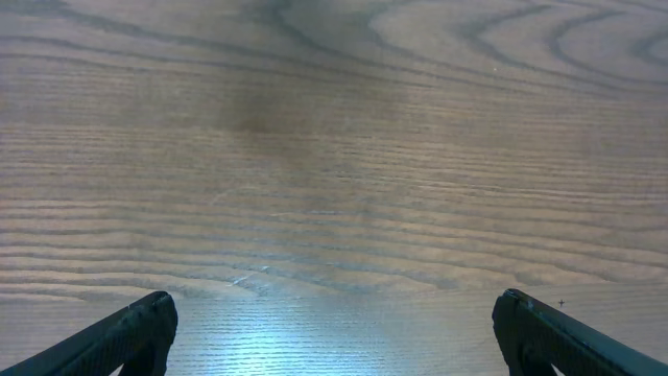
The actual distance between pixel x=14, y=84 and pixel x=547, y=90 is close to 49 cm.
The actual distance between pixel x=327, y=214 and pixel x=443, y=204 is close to 11 cm.
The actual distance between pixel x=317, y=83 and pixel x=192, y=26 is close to 12 cm.
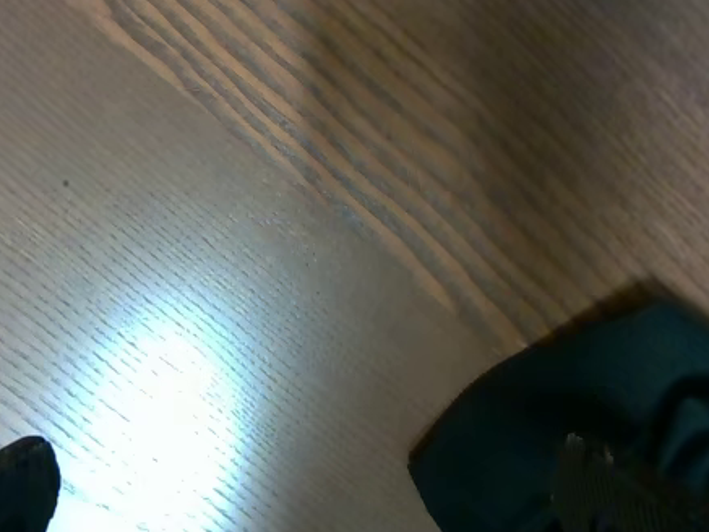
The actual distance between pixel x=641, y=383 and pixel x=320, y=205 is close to 18 cm.
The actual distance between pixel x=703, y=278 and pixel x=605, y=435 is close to 9 cm.
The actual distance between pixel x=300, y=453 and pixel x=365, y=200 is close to 13 cm.
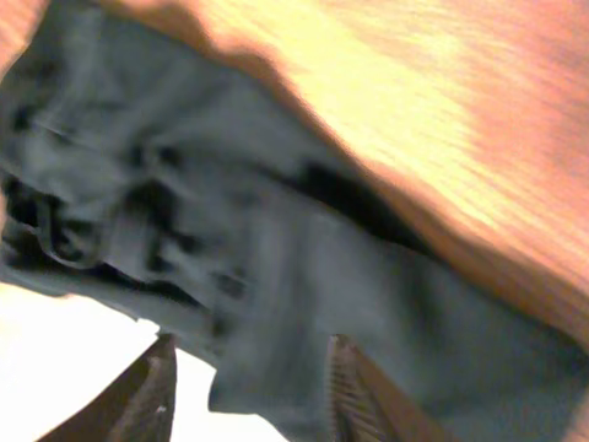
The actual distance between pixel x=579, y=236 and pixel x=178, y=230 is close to 21 cm.
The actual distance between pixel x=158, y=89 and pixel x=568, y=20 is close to 22 cm.
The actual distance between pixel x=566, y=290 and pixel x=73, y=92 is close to 30 cm.
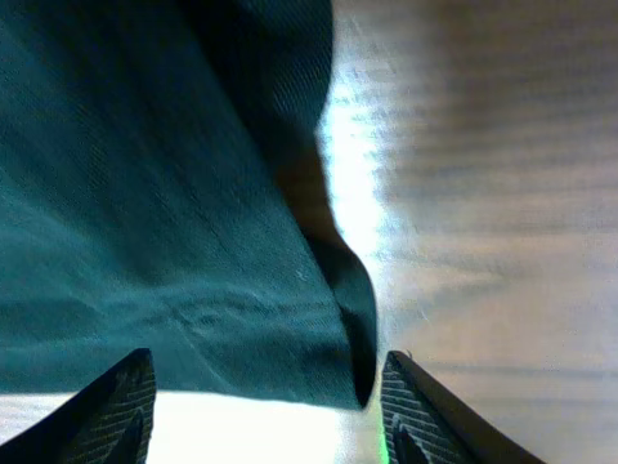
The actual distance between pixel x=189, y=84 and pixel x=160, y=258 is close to 5 cm.
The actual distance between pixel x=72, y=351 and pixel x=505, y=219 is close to 16 cm.
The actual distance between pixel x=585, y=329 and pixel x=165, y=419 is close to 18 cm.
